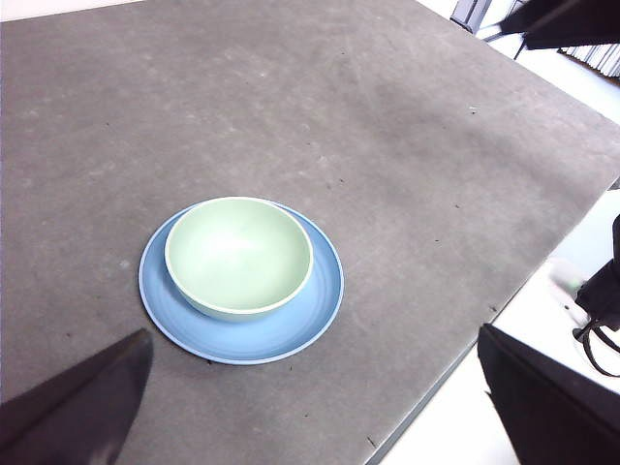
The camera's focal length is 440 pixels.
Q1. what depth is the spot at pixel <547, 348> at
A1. About 48.7 centimeters.

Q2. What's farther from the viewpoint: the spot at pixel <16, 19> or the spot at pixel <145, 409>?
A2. The spot at pixel <16, 19>.

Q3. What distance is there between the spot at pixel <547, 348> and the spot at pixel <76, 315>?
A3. About 48.3 centimeters.

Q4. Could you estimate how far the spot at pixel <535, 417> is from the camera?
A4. About 9.4 centimeters.

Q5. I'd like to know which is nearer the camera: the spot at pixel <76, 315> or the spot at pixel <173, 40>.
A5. The spot at pixel <76, 315>.

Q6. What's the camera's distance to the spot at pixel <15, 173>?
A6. About 48.9 centimeters.

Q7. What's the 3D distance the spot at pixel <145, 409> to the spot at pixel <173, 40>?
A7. About 60.2 centimeters.

